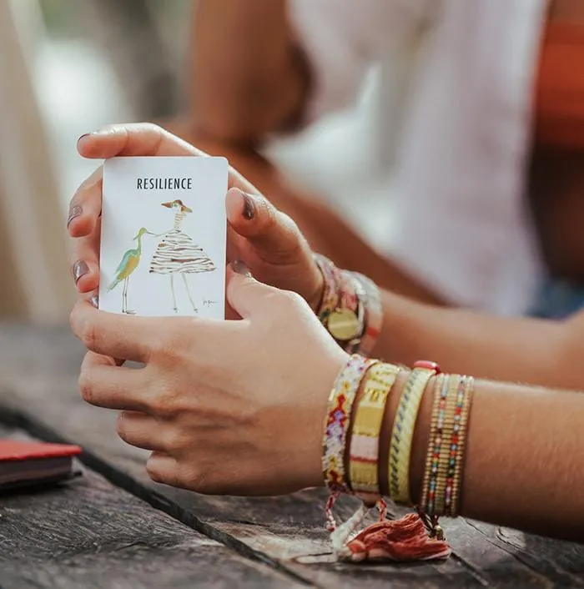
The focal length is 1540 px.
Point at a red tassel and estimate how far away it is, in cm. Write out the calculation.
Position in the image: (397, 541)
Endpoints: (347, 543), (445, 541)
Span in the image = sqrt((445 - 347)^2 + (543 - 541)^2) = 98 px
Physical span: about 4.6 cm
Distance from the camera = focal length * physical span / span in the image = 1540 * 4.6 / 98 = 72.3 cm
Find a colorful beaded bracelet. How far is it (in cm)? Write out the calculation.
Position in the image: (445, 446)
Endpoints: (434, 518), (455, 375)
Span in the image = sqrt((455 - 434)^2 + (518 - 375)^2) = 145 px
Physical span: about 6.7 cm
Distance from the camera = focal length * physical span / span in the image = 1540 * 6.7 / 145 = 71.2 cm
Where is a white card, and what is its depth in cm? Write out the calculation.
Position in the image: (164, 236)
Endpoints: (159, 316), (166, 158)
Span in the image = sqrt((166 - 159)^2 + (316 - 158)^2) = 158 px
Physical span: about 7.9 cm
Distance from the camera = focal length * physical span / span in the image = 1540 * 7.9 / 158 = 77.0 cm
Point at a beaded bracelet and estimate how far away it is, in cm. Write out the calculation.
Position in the image: (435, 445)
Endpoints: (426, 511), (443, 375)
Span in the image = sqrt((443 - 426)^2 + (511 - 375)^2) = 137 px
Physical span: about 6.4 cm
Distance from the camera = focal length * physical span / span in the image = 1540 * 6.4 / 137 = 71.9 cm
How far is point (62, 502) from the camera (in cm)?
81.8
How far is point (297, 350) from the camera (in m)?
0.722
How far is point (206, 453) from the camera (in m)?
0.741
